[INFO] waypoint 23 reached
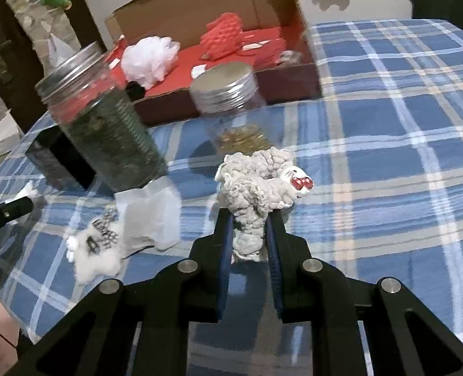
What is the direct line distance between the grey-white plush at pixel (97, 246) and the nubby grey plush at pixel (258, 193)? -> 0.139 m
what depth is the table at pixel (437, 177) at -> 0.131 m
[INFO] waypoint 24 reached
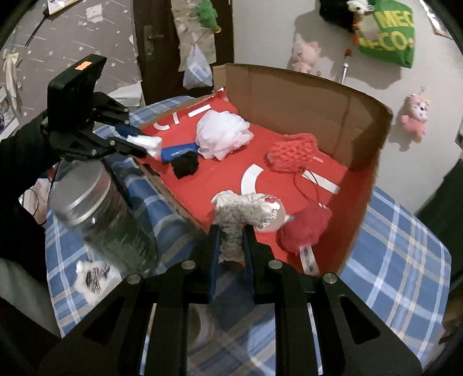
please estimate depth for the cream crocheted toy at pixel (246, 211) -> 0.118 m
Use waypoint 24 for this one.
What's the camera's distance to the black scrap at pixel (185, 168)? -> 0.261 m
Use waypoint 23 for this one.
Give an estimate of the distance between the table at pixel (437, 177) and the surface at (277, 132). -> 0.134 m
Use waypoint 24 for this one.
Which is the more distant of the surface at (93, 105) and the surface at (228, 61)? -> The surface at (228, 61)
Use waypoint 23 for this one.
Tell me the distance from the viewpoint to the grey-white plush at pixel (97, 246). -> 0.178 m
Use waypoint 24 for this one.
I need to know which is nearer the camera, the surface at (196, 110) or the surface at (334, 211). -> The surface at (334, 211)
